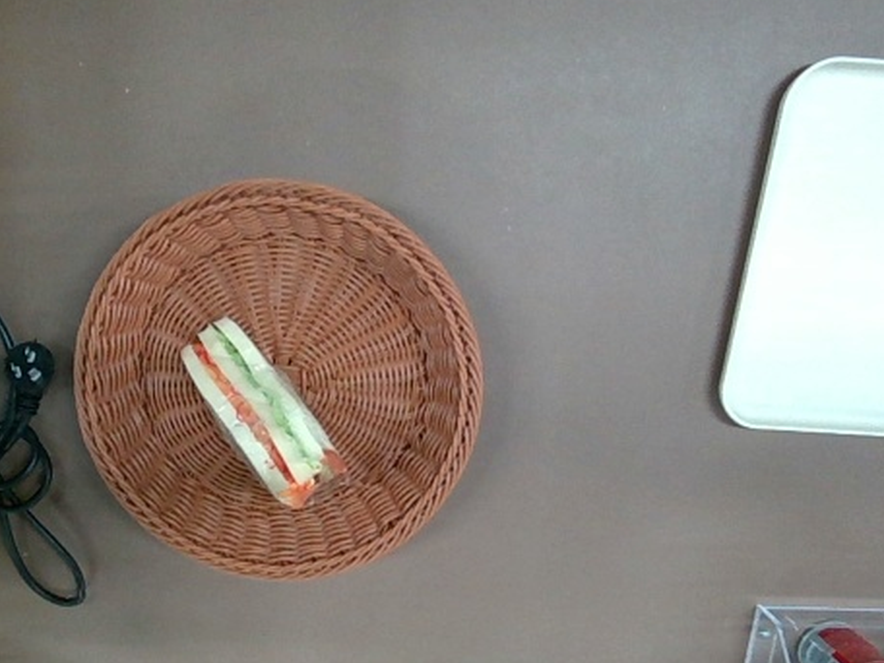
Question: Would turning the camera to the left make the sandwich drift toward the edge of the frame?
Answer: no

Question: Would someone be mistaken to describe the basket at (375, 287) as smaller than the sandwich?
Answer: yes

